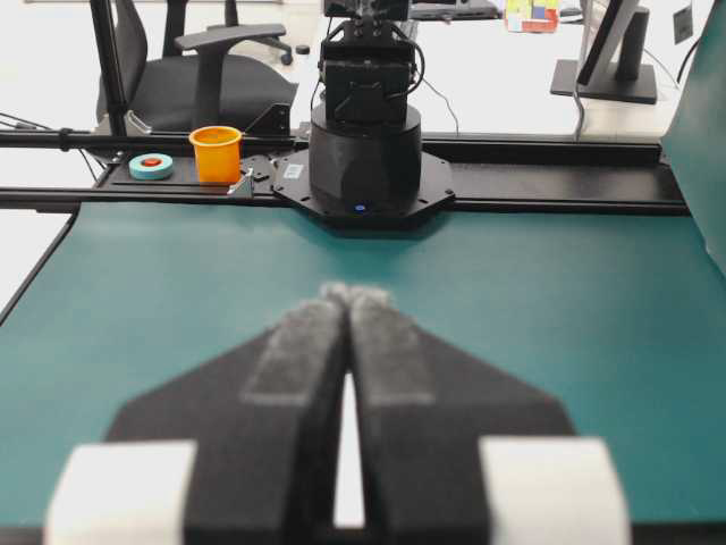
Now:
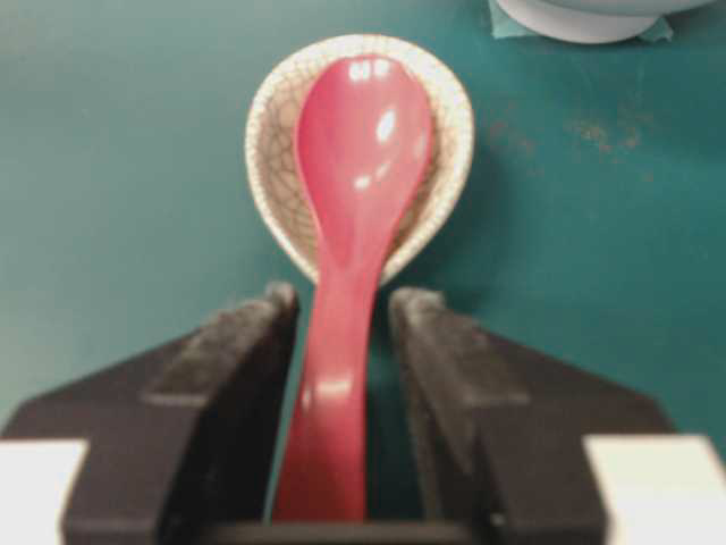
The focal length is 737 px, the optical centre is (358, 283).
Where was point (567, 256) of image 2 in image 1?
out of view
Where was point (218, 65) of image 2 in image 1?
out of view
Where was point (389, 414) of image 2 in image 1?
out of view
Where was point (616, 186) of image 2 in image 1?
out of view
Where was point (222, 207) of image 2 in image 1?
out of view
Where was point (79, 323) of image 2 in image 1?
out of view
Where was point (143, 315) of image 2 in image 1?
out of view
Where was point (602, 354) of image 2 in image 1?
out of view
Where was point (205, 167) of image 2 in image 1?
out of view
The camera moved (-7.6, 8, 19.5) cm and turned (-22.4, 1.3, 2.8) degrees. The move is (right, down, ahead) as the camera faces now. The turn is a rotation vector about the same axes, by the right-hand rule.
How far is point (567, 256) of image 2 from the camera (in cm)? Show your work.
Match in image 1: out of view, so can't triangulate
Depth by eye ≈ 21.5 cm
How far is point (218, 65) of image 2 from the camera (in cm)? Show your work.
Match in image 1: out of view, so can't triangulate
Depth by eye ≈ 26.0 cm
